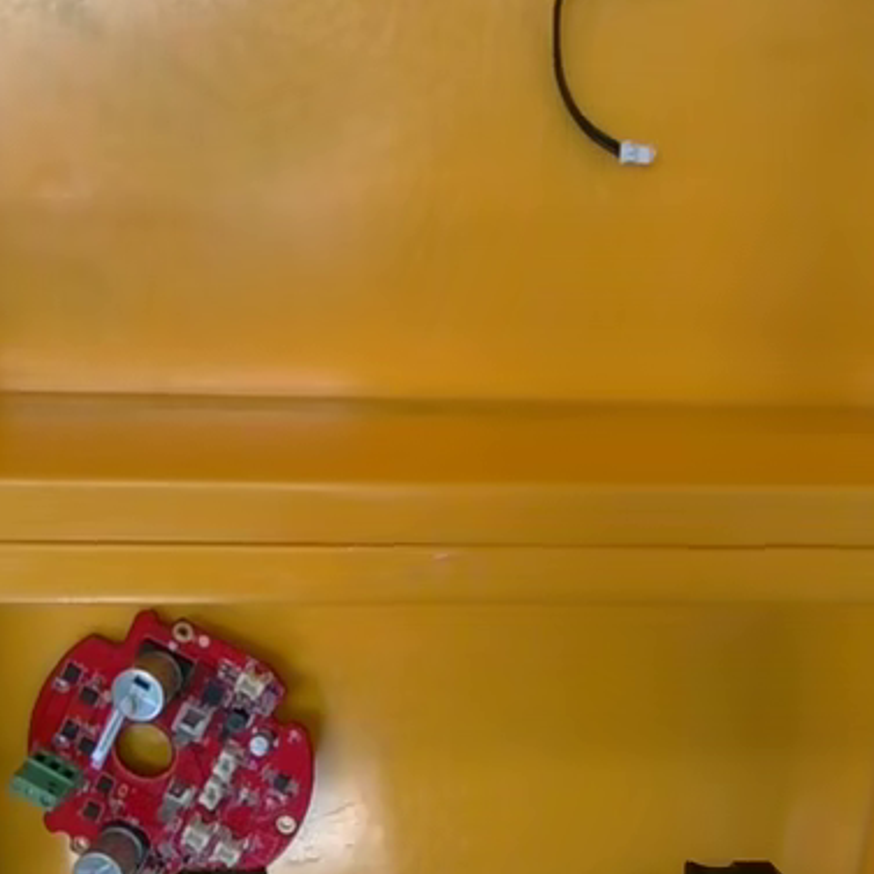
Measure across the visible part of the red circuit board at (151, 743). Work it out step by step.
Real span ≈ 8.9 cm
Edge pixels: (50, 679), (293, 833)
Span in the image = √((293 - 50)² + (833 - 679)²) = 288 px
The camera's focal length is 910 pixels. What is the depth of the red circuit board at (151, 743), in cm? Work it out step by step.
Distance = focal length · real span / span in the image = 910 · 8.9 / 288 = 28.1 cm
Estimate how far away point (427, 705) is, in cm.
29.3
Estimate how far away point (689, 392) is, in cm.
27.0
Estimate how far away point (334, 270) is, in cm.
25.4
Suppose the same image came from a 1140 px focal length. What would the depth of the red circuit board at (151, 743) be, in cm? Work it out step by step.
Distance = focal length · real span / span in the image = 1140 · 8.9 / 288 = 35.2 cm
